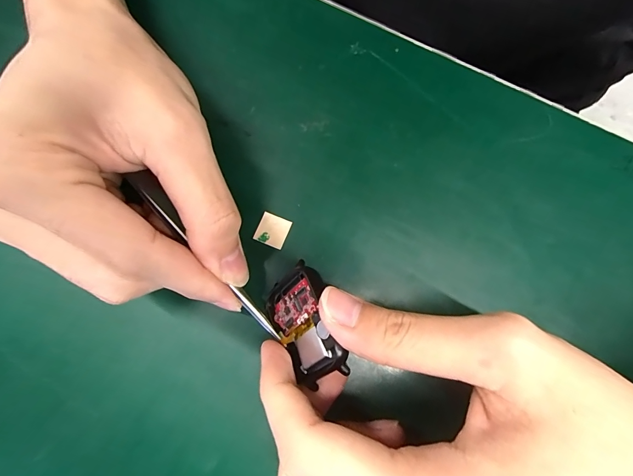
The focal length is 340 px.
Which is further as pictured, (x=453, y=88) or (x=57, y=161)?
(x=453, y=88)

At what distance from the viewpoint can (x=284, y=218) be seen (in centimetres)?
17.6

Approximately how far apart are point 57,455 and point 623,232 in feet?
0.935

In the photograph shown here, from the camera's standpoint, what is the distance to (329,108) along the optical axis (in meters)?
0.187

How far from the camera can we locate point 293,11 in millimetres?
199

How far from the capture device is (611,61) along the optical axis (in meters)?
0.326

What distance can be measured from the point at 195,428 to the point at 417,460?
0.105 meters

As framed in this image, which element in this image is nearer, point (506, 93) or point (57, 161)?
point (57, 161)

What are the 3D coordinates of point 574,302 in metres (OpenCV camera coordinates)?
(0.121, 0.030, 0.163)

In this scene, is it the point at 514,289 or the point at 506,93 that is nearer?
the point at 514,289

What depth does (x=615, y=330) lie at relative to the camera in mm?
156

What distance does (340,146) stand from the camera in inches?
7.18

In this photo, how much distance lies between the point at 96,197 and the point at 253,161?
84mm

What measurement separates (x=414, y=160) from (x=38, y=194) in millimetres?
158

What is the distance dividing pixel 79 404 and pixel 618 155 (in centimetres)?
29.3

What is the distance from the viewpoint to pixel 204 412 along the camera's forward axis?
6.31 inches

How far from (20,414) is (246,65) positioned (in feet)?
0.673

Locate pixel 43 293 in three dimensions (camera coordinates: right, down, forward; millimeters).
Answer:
(-135, 27, 171)

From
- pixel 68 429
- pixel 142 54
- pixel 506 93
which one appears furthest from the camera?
pixel 506 93

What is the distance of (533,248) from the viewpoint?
170 mm

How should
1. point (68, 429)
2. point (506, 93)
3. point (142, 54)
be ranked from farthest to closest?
point (506, 93), point (68, 429), point (142, 54)

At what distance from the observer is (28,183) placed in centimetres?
10.1

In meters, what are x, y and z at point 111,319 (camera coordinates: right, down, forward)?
(-0.101, 0.040, 0.170)
